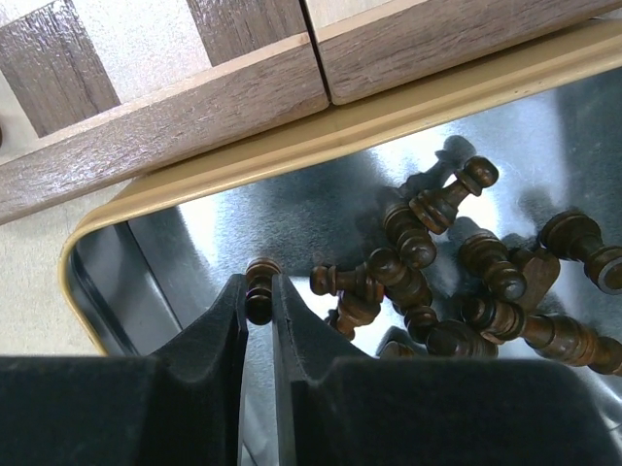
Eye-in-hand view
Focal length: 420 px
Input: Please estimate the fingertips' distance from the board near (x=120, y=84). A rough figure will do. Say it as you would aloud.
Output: three inches
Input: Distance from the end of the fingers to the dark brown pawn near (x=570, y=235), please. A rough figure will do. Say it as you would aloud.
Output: four inches
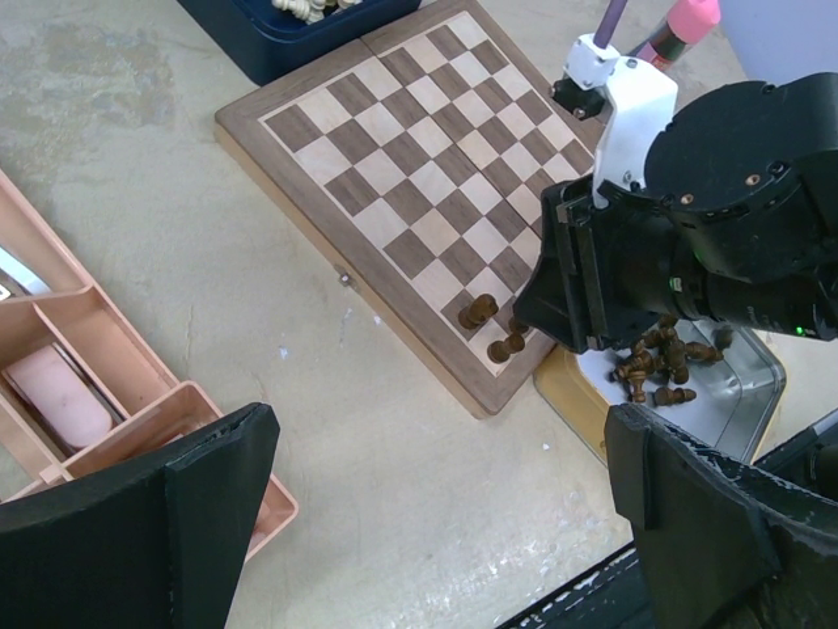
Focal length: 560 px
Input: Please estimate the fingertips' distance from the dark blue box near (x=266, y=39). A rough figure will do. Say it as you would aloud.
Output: fourteen inches
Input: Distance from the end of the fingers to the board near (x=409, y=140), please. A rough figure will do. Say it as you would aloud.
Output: fourteen inches
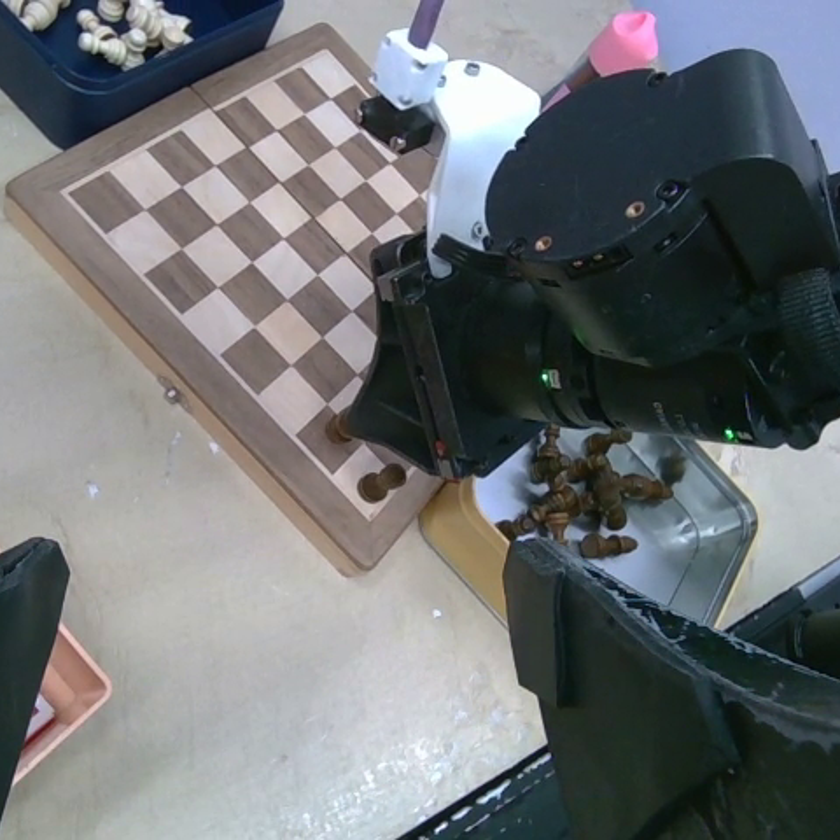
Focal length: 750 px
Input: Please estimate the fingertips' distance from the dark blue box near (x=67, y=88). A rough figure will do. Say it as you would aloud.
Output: fourteen inches
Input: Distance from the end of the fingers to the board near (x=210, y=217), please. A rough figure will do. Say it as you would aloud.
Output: thirteen inches
